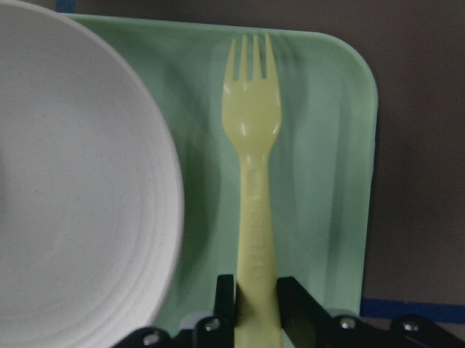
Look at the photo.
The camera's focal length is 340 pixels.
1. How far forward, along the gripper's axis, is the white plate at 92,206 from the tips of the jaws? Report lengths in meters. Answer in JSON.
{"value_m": 0.019}
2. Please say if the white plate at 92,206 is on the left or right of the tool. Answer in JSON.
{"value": "left"}
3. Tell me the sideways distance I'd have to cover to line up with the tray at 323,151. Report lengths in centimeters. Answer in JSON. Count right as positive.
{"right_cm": 3.5}
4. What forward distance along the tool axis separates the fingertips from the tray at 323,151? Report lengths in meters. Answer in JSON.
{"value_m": 0.025}
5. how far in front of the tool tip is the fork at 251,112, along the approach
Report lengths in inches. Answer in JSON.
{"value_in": 0.8}
